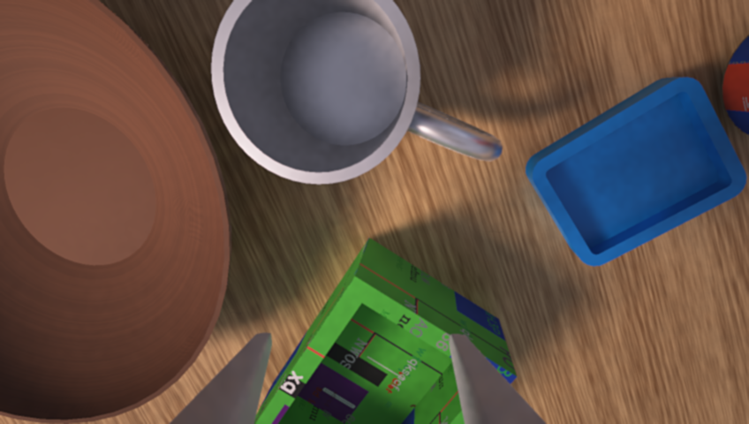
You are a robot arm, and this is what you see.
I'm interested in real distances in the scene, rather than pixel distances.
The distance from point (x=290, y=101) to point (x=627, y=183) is 16 centimetres.
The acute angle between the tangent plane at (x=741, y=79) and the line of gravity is 0°.
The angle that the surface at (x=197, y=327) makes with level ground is 52°.
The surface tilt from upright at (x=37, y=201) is 90°.
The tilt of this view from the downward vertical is 17°.
